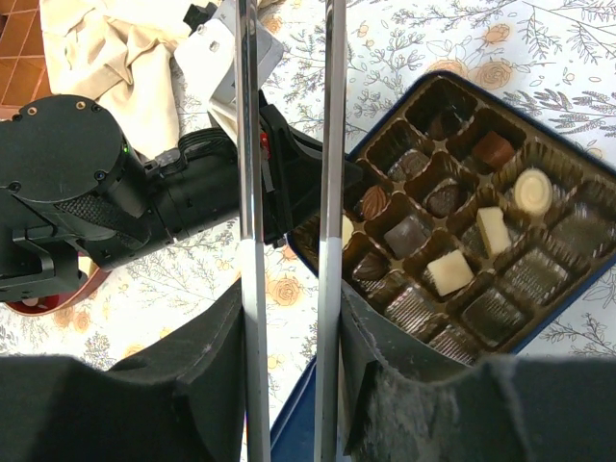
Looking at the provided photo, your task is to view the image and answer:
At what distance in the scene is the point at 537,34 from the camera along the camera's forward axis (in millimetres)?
350

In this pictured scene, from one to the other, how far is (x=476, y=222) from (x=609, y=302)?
10.1cm

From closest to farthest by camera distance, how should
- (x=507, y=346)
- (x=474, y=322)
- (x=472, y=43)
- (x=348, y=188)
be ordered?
1. (x=507, y=346)
2. (x=474, y=322)
3. (x=348, y=188)
4. (x=472, y=43)

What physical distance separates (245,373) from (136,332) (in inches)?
16.01

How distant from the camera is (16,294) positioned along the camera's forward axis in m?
0.26

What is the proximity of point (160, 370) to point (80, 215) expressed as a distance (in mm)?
177

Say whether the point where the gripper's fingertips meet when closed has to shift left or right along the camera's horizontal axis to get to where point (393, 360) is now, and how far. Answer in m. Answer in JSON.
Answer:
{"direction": "right", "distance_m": 0.021}

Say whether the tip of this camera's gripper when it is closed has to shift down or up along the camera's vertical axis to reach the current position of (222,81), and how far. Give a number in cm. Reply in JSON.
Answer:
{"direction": "up", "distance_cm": 9.5}

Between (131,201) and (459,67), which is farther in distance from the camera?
(459,67)

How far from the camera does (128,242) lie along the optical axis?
25.5 centimetres

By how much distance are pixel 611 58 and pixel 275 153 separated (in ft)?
0.89

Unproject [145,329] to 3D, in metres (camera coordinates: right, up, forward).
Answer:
(-0.183, -0.111, 0.461)

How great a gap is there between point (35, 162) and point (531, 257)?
1.031 feet

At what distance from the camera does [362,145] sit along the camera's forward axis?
341mm

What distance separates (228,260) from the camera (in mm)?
433

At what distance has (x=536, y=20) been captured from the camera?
1.158 ft

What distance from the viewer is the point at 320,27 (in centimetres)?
45.1

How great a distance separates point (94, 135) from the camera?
21.1 centimetres

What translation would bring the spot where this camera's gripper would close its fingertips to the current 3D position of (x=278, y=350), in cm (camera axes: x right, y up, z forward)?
(-2.2, -9.1, 23.5)

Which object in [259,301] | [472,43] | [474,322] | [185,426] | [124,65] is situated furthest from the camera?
[124,65]

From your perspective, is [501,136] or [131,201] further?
[501,136]

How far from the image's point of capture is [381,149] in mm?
340

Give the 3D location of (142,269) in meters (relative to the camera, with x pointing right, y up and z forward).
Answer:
(-0.195, -0.046, 0.483)

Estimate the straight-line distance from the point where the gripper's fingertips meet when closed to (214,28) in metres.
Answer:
0.15

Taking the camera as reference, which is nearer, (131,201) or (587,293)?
(131,201)

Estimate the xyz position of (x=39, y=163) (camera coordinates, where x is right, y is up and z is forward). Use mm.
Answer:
(-138, 35, 208)

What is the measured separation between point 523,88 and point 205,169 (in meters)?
0.27
